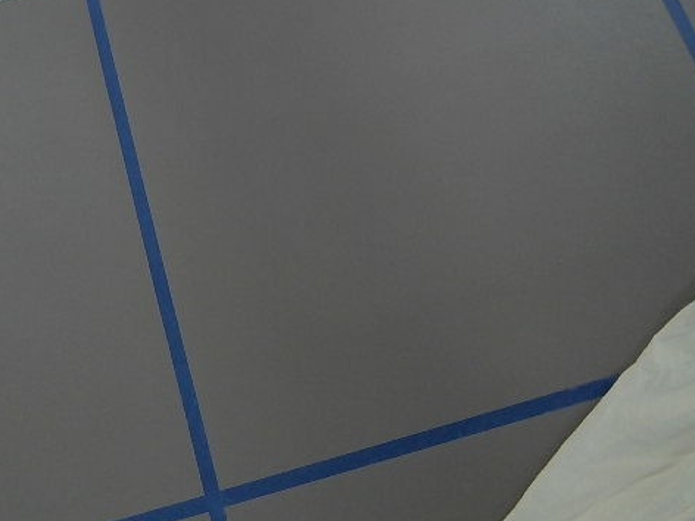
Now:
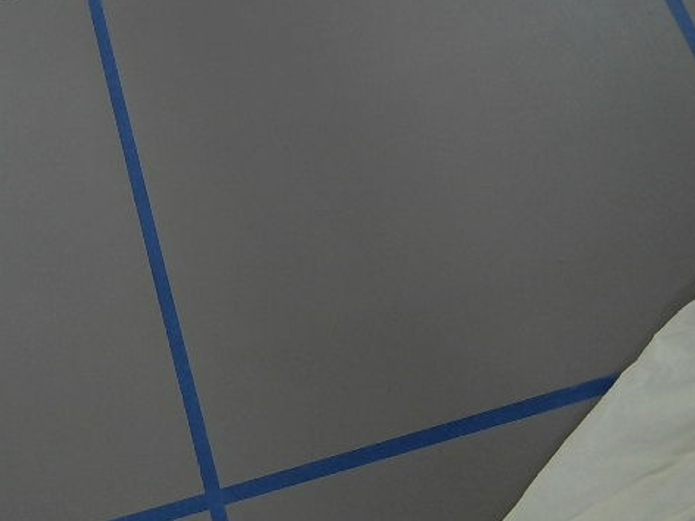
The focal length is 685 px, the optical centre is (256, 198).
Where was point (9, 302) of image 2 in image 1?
[9, 304]
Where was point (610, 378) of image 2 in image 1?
[610, 380]
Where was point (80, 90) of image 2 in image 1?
[79, 92]
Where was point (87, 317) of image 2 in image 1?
[87, 319]
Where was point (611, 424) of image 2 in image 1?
[611, 425]
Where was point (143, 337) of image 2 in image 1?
[143, 339]
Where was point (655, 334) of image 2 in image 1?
[655, 336]
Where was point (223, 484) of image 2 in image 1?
[223, 486]
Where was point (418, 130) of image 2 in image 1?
[418, 132]
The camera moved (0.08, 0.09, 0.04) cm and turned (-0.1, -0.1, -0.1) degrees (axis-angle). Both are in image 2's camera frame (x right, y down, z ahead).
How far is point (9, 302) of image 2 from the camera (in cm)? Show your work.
In image 1: (9, 304)
Lens distortion: small
Without the rotation = (9, 304) rotated by (0.1, 0.1, 0.1) degrees = (10, 302)
Disparity in x = 10 - 9 = 1 px, too small to triangulate
Depth by eye ≈ 48.2 cm
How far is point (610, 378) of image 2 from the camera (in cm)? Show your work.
In image 1: (610, 380)
Lens distortion: small
Without the rotation = (610, 380) rotated by (0.1, 0.1, 0.1) degrees = (611, 380)
Disparity in y = 380 - 378 = 2 px, too small to triangulate
Depth by eye ≈ 42.8 cm
